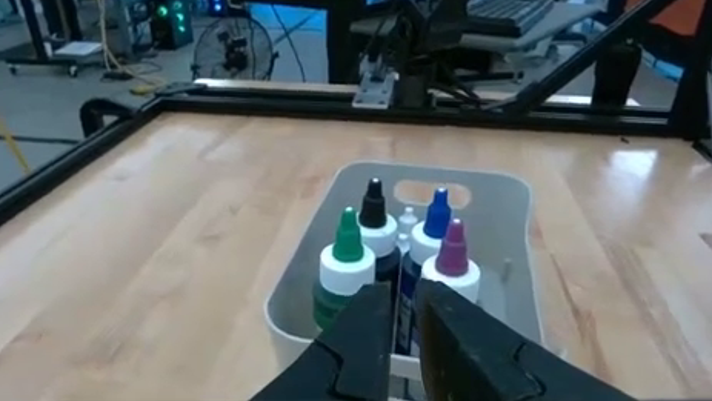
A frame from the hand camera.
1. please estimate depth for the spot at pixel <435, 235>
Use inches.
10.3 in.
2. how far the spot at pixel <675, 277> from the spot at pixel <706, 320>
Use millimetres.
52 mm.
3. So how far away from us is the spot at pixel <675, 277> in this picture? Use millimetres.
405 mm.
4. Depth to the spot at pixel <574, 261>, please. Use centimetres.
42.0 cm.
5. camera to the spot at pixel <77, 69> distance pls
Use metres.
3.980 m.
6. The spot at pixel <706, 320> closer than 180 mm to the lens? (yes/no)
No.
